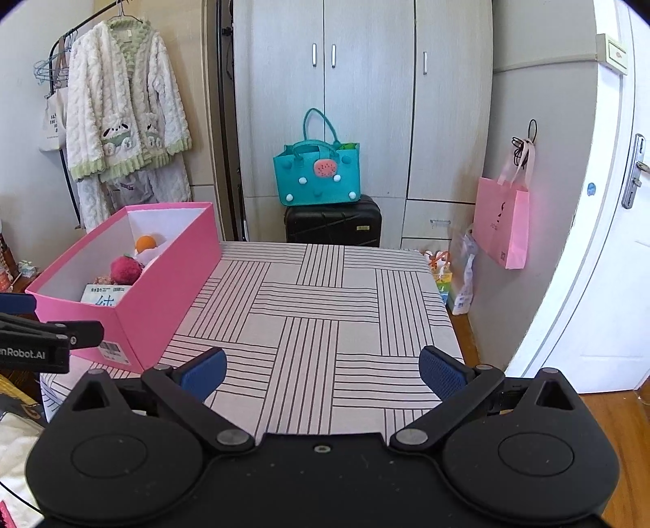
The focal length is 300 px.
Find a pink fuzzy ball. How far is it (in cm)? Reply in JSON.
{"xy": [125, 268], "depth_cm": 37.0}
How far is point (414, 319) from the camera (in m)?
0.41
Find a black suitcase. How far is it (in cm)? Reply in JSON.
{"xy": [341, 224], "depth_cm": 105.9}
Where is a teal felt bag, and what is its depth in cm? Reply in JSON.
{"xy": [315, 171], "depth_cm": 98.8}
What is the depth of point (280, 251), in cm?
55.8
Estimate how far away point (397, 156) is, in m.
1.12
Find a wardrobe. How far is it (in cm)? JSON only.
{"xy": [398, 74], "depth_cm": 92.6}
